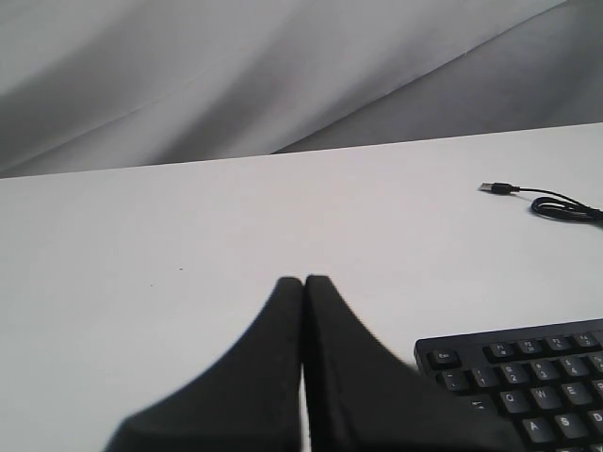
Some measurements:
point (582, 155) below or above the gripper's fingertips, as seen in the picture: Above.
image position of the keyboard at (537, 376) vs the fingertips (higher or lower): Lower.
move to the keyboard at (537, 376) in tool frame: Right: 15.5 cm / down: 14.3 cm / forward: 14.9 cm.
